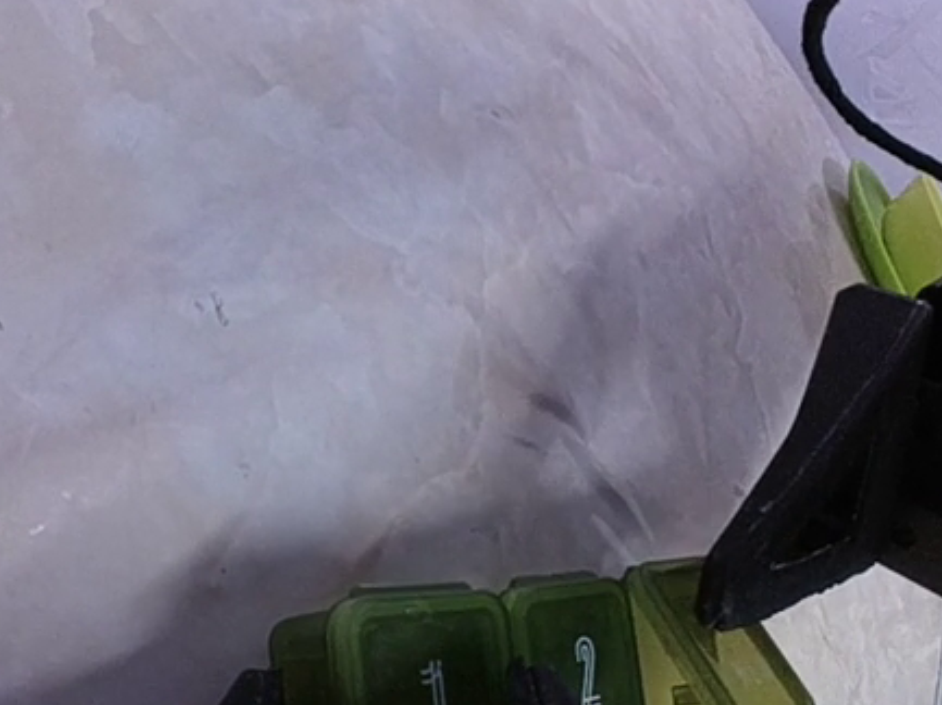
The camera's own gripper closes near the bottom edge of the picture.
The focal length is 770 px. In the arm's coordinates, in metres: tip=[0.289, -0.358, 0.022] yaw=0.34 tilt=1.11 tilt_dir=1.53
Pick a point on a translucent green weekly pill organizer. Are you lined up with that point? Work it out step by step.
Translucent green weekly pill organizer: at (394, 675)
Where the gripper would land if lowered straight down: (395, 698)
Offset right in the image ~ -0.006 m
Offset up in the image ~ 0.002 m
Image right, in the arm's axes = (cos(yaw), sin(yaw)) = (cos(0.34), sin(0.34)) = (0.943, 0.333)
Image up, in the arm's axes = (-sin(yaw), cos(yaw)) = (-0.333, 0.943)
Move = offset right * image right + offset up * image up = -0.006 * (0.943, 0.333) + 0.002 * (-0.333, 0.943) = (-0.006, 0.000) m
Goal = tip + move = (0.289, -0.358) + (-0.006, 0.000) = (0.283, -0.358) m
Distance to move = sqrt((-0.006)**2 + 0.000**2) = 0.006 m
Lined up (within 0.02 m)? 0.006 < 0.02, so yes
